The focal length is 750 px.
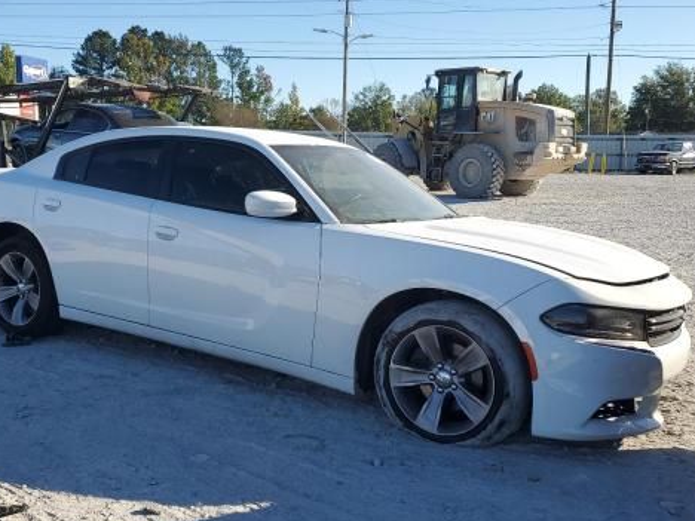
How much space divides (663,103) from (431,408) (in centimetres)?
8059

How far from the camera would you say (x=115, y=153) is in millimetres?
4954

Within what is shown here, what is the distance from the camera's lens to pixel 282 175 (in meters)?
4.26

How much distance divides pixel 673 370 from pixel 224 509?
2.21m

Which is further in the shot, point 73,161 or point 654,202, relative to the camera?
point 654,202

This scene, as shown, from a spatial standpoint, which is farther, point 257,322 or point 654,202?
point 654,202

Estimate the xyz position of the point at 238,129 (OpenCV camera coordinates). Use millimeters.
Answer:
(-703, -839, 4819)

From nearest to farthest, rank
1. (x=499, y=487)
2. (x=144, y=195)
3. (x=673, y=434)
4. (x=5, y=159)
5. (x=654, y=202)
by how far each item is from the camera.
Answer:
1. (x=499, y=487)
2. (x=673, y=434)
3. (x=144, y=195)
4. (x=5, y=159)
5. (x=654, y=202)

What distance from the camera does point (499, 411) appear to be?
351cm

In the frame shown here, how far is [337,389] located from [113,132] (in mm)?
2438

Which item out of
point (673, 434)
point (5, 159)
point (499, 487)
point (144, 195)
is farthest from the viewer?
point (5, 159)

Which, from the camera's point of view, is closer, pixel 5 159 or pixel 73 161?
pixel 73 161

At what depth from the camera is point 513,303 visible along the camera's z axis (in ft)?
11.4

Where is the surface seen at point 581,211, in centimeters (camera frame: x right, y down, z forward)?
(489, -102, 1601)

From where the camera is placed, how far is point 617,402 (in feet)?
11.4

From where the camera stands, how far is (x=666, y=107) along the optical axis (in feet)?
251

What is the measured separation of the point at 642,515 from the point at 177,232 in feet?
9.27

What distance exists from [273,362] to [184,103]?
1055 cm

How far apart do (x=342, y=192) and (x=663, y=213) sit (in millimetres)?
13222

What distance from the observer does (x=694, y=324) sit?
6.09 metres

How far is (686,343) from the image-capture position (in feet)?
12.8

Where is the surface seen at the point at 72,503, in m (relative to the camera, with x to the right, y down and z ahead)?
(-1.11, 0.98, 2.95)

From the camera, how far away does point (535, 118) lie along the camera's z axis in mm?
18172
